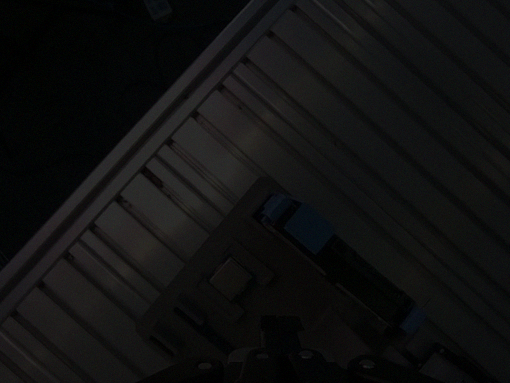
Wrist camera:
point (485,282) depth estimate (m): 0.374
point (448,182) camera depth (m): 0.378
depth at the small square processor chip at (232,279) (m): 0.345
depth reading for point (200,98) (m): 0.376
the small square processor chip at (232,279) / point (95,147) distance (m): 1.039
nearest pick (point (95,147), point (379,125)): point (379,125)
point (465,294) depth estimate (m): 0.372
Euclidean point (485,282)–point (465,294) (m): 0.026
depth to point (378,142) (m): 0.378
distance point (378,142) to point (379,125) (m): 0.018
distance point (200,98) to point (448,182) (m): 0.282
